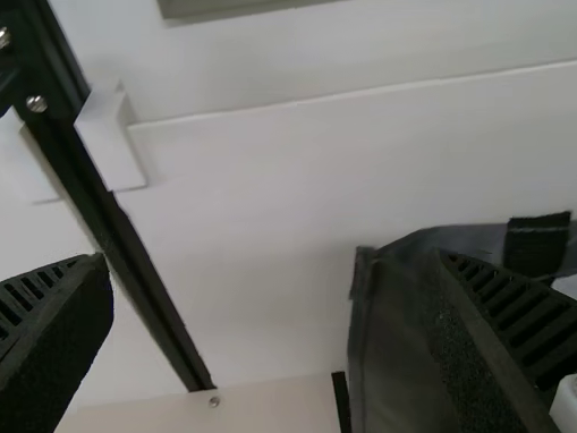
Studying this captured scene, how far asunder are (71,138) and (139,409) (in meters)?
0.418

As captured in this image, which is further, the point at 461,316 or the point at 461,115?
the point at 461,115

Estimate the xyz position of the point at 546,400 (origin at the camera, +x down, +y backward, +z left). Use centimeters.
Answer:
(2.7, -6.4, -3.8)

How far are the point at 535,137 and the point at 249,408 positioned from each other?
0.454 meters

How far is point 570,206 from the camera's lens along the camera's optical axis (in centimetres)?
41.7

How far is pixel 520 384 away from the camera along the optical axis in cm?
6.7

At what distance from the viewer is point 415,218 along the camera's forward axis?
411 mm

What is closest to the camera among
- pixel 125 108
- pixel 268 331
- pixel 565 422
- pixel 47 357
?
pixel 565 422

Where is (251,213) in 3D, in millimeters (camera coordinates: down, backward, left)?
(-2, -390, 32)

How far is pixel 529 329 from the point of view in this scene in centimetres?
7.9

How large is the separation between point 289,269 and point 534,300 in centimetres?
36.4

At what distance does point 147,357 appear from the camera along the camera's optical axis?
1.745ft

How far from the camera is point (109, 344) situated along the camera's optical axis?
50.7 cm

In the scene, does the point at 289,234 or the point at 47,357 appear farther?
the point at 289,234

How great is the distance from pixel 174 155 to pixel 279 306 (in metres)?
0.217

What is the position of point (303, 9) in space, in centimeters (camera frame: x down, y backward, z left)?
(-15.7, -34.4, -1.1)

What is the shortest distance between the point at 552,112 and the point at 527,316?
1.057ft

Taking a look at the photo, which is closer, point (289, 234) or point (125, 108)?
point (125, 108)

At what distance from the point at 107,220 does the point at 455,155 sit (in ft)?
0.965

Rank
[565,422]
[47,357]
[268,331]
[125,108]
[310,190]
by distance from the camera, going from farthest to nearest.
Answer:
[268,331], [310,190], [125,108], [47,357], [565,422]

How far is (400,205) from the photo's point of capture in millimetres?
398

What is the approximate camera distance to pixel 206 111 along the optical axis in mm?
377

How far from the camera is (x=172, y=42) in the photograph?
0.342 meters
